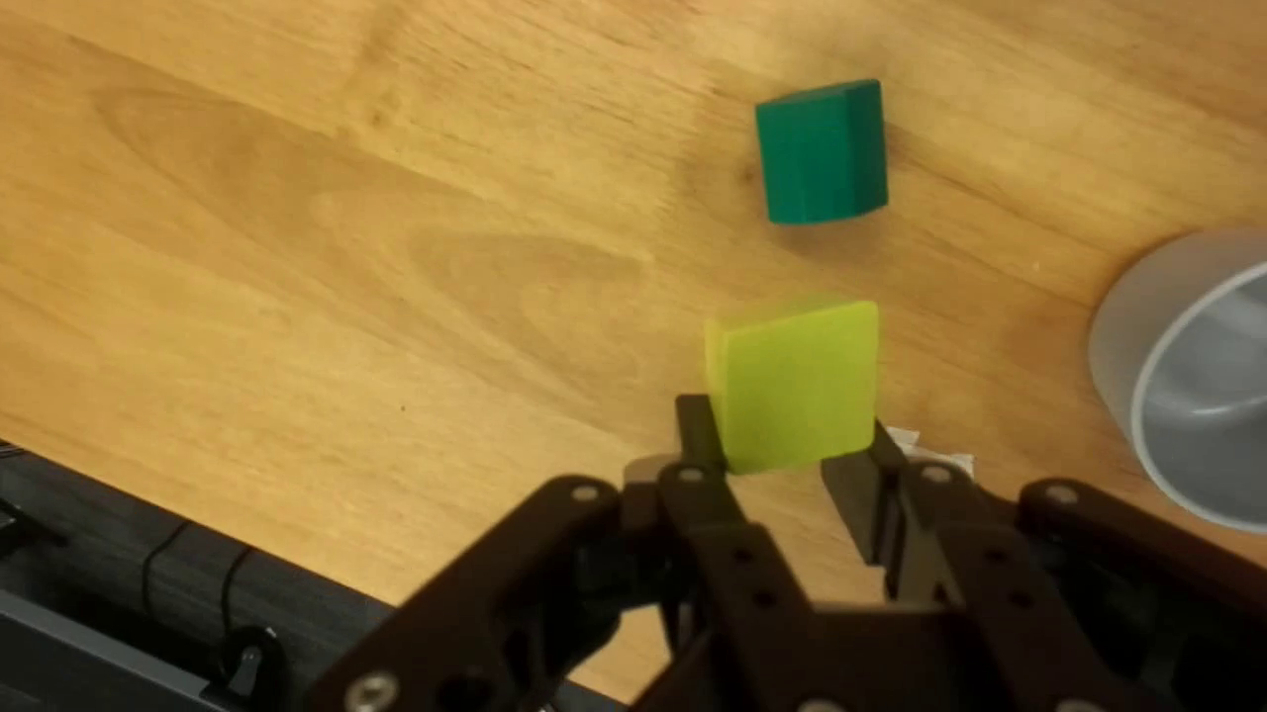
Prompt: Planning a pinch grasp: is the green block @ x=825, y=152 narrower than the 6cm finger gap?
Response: yes

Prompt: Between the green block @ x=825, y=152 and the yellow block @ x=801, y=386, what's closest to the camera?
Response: the yellow block

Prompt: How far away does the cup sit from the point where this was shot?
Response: about 21.3cm

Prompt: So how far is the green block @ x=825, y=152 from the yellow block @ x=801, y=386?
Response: about 10.2cm

